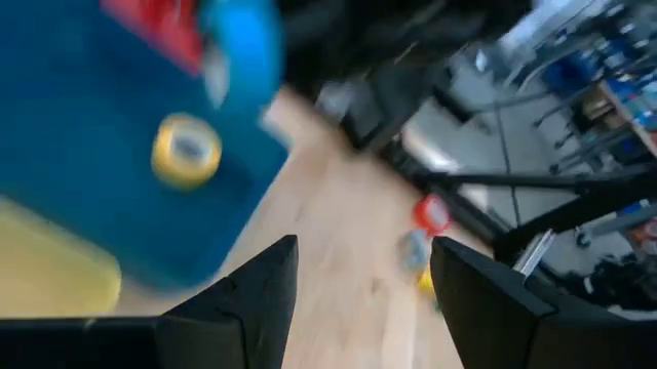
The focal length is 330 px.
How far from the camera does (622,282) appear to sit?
2.059 feet

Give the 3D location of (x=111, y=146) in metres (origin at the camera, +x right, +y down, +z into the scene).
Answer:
(-0.211, -0.040, 0.316)

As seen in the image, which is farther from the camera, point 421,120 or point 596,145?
point 596,145

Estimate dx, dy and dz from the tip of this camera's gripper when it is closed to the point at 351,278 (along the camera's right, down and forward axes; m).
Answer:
(0.015, 0.090, 0.292)

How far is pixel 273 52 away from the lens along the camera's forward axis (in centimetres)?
18.3

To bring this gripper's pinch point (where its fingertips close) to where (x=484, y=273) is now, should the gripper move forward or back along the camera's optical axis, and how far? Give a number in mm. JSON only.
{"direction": "back", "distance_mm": 33}

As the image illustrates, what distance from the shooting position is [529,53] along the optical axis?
10.714 feet

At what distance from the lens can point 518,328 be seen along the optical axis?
6.3cm

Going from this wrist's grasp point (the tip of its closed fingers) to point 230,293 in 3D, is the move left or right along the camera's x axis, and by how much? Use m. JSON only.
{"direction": "left", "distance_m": 0.031}

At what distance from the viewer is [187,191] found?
13.27 inches

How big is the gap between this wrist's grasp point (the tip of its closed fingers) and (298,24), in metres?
0.14

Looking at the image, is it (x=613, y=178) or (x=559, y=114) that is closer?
(x=613, y=178)

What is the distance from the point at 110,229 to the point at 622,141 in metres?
4.63

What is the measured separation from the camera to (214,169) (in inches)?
13.28

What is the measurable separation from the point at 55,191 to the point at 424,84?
437 millimetres

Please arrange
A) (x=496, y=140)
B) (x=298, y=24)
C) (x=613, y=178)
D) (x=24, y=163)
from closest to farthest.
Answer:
1. (x=298, y=24)
2. (x=24, y=163)
3. (x=613, y=178)
4. (x=496, y=140)

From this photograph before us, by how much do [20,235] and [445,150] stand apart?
2.257ft

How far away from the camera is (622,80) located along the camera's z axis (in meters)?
3.80

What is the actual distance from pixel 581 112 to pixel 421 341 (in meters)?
4.75

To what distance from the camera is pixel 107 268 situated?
205 mm

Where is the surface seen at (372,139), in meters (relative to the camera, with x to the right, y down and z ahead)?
(0.064, -0.075, 0.522)

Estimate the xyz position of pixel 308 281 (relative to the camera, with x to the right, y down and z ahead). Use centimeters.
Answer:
(-2.5, 10.2, 36.4)

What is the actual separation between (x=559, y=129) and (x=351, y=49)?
495.1 cm

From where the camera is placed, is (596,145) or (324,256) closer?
(324,256)

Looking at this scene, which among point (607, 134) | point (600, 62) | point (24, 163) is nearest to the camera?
point (24, 163)

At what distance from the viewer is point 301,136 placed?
0.49m
